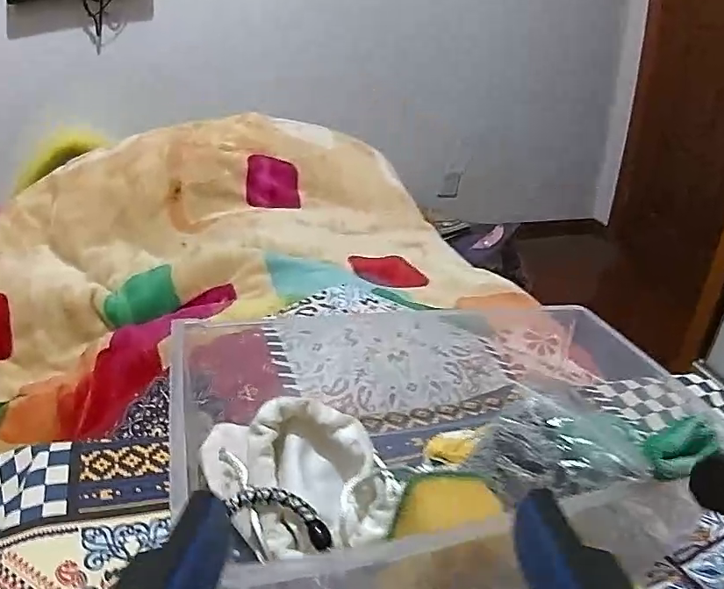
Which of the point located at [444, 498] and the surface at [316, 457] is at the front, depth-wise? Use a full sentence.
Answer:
Between the point located at [444, 498] and the surface at [316, 457], the one that comes first in depth is the point located at [444, 498].
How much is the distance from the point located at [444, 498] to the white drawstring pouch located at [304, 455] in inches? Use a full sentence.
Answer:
The straight-line distance between the point located at [444, 498] and the white drawstring pouch located at [304, 455] is 2.9 in.
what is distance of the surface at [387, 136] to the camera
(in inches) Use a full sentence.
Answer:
The depth of the surface at [387, 136] is 69.9 in.
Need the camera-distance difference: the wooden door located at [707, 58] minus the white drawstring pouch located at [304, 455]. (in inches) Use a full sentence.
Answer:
From the viewpoint, the wooden door located at [707, 58] is farther than the white drawstring pouch located at [304, 455] by approximately 55.1 in.
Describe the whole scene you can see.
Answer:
A clear bin sits on a patterned cloth, holding a white fabric pouch, a braided cord, a yellow item with a green edge and some crinkled clear plastic. Behind it is a rumpled, cream-coloured blanket with colourful patches. A pale wall is in the background, with brown wood at the right.
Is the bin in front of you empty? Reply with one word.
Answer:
No
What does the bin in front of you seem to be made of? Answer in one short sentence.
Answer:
It seems to be made of clear plastic.
